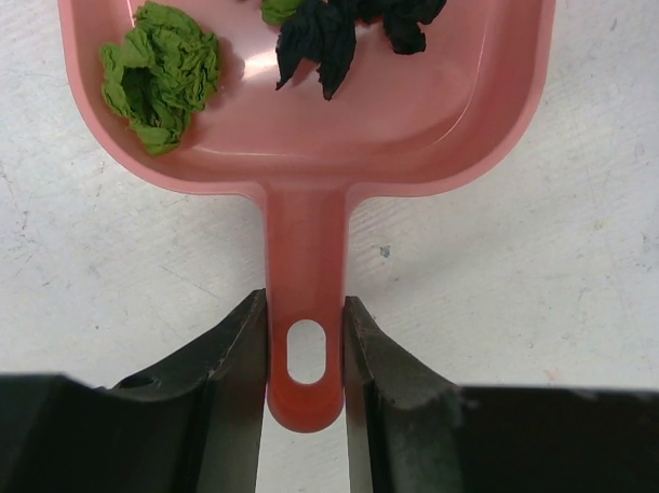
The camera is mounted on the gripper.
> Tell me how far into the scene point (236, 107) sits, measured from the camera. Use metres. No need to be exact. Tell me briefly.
0.15 m or so.
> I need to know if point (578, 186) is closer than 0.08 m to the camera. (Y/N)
N
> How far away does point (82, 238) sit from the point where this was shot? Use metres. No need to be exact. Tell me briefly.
Maybe 0.17 m.
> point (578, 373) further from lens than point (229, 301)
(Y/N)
Y
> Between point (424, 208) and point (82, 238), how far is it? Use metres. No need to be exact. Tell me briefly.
Close to 0.14 m.
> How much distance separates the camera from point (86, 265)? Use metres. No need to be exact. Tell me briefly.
Point (86, 265) sits about 0.17 m away.
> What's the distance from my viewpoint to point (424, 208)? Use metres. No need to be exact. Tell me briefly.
0.18 m.
